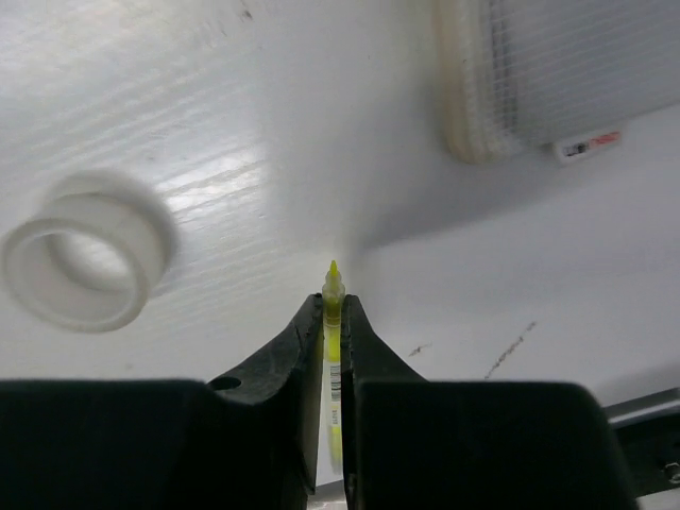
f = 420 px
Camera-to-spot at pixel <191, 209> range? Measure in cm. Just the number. 15.3
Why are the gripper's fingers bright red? They aren't red; they're black.
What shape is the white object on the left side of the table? It is a hollow ring, like a short cylinder with an open middle.
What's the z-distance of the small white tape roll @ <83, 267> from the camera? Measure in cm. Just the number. 16.2
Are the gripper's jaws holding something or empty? The jaws are closed around a slim yellow item.
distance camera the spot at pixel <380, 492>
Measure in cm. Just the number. 2.9
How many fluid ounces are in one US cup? 8 fluid ounces
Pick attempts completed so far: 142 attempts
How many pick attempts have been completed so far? 142 attempts
